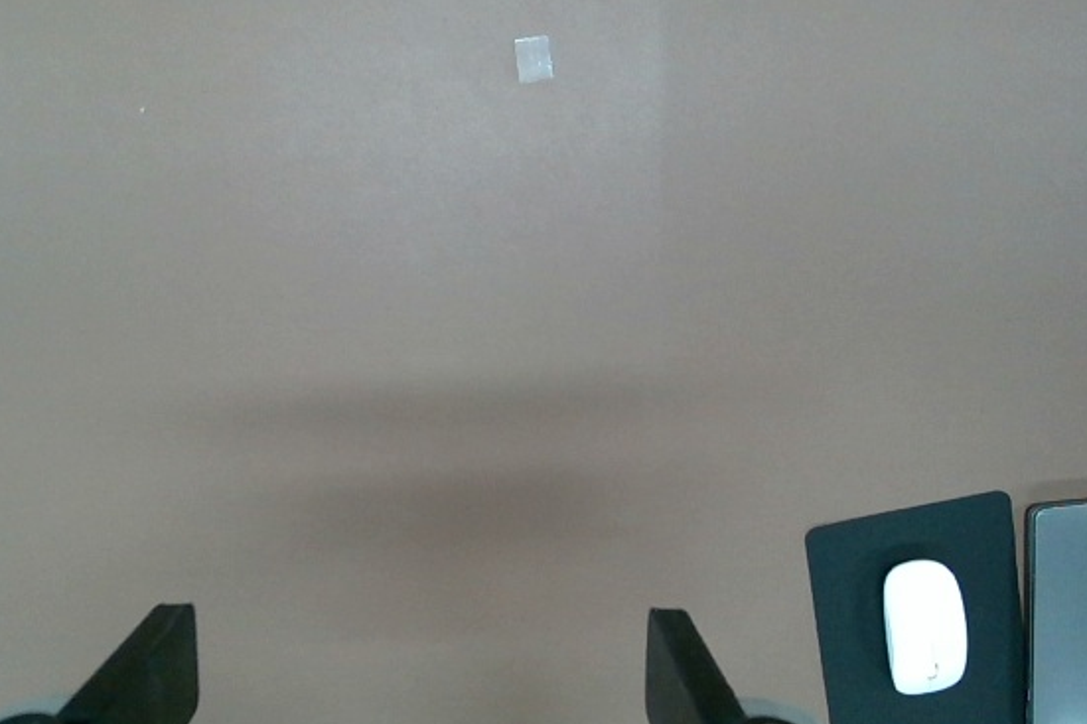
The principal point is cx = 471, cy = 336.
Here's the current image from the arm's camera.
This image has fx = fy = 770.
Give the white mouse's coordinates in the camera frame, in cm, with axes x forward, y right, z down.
(57.7, 34.4, 20.7)
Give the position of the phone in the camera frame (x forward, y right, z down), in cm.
(58.1, 45.1, 15.3)
